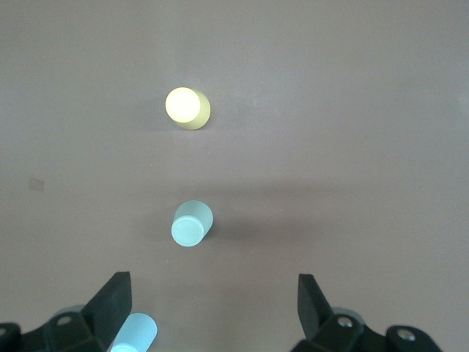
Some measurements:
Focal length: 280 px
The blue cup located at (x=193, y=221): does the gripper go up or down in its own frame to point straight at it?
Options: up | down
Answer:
down
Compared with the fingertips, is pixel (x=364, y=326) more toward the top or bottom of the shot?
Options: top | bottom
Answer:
bottom
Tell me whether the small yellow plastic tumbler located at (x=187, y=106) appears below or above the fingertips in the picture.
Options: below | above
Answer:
above
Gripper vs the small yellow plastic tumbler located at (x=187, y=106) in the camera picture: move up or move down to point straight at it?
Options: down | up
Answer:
up
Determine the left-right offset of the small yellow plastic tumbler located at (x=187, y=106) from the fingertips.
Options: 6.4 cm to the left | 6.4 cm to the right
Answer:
6.4 cm to the left
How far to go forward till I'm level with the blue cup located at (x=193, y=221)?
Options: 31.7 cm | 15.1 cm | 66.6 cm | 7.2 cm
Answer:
31.7 cm
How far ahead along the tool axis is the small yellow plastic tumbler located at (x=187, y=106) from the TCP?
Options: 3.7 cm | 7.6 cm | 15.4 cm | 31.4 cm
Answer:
31.4 cm
